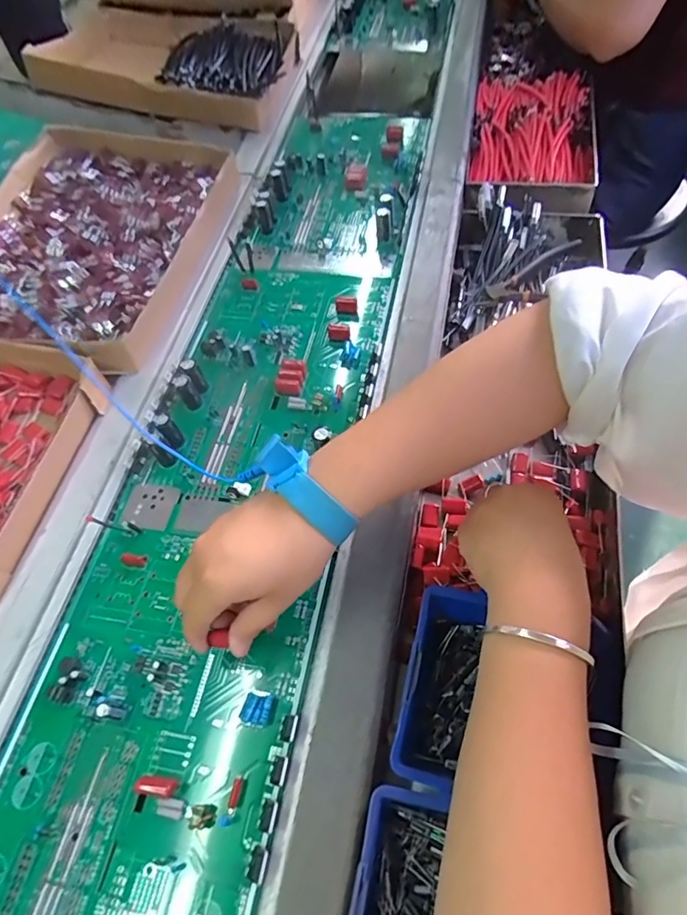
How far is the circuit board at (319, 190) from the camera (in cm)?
58.9
